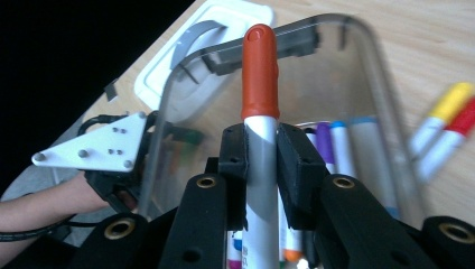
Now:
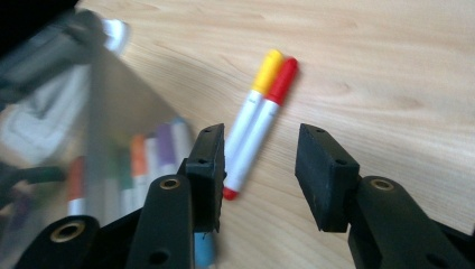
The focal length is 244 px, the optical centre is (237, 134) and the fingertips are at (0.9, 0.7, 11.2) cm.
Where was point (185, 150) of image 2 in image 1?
[346, 152]
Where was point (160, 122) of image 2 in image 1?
[320, 120]
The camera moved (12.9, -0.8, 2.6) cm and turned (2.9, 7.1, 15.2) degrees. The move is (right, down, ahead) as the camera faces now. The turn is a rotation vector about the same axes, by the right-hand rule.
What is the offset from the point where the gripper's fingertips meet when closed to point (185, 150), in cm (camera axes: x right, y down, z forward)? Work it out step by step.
In image 1: (346, 152)
Lens distortion: small
Corrected for the turn = (346, 152) rotated by (-2.9, -7.1, -15.2) degrees = (314, 139)
Disparity in x = 314 - 185 = 129 px
Pixels from centre = 314 - 237 = 77 px
Depth = (focal length * move right - pixels from centre * move ahead) / disparity = (244 * 12.9 - 77 * 2.6) / 129 = (3147.6 - 200.2) / 129 = 2947.4 / 129 = 22.8 cm
Right of the camera = (x - centre x) * depth / focal length = (185 - 237) * 22.8 / 244 = -4.9 cm
Down from the camera = (y - centre y) * depth / focal length = (150 - 134) * 22.8 / 244 = 1.5 cm
From the fingertips = (right, down, depth) - fingertips = (-4.9, 1.5, 22.8) - (0.9, 0.7, 11.2) = (-5.8, 0.8, 11.6) cm
Between the fingers? no
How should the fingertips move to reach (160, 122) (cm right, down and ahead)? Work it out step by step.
In image 1: (320, 120)
Lens distortion: small
Corrected for the turn = (320, 120) rotated by (-2.9, -7.1, -15.2) degrees = (283, 116)
Disparity in x = 283 - 160 = 123 px
Pixels from centre = 283 - 237 = 46 px
Depth = (focal length * move right - pixels from centre * move ahead) / disparity = (244 * 12.9 - 46 * 2.6) / 123 = (3147.6 - 119.6) / 123 = 3028 / 123 = 24.6 cm
Right of the camera = (x - centre x) * depth / focal length = (160 - 237) * 24.6 / 244 = -7.8 cm
Down from the camera = (y - centre y) * depth / focal length = (122 - 134) * 24.6 / 244 = -1.2 cm
From the fingertips = (right, down, depth) - fingertips = (-7.8, -1.2, 24.6) - (0.9, 0.7, 11.2) = (-8.7, -1.9, 13.4) cm
Between the fingers? no
